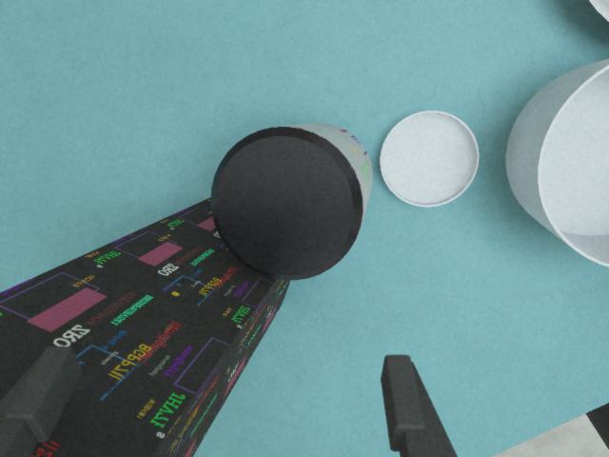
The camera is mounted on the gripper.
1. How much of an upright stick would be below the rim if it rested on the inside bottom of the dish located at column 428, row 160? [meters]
0.007 m
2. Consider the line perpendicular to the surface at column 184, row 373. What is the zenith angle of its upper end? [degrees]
90 deg
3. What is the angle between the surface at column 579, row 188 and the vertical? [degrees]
90 deg
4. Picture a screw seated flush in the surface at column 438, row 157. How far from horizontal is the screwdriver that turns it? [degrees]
90 deg
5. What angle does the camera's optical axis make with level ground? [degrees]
72 deg
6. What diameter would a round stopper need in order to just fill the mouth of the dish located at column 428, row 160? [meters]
0.059 m
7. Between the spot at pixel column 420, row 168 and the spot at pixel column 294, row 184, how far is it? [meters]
0.124 m
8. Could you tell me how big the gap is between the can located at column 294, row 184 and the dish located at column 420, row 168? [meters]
0.006 m
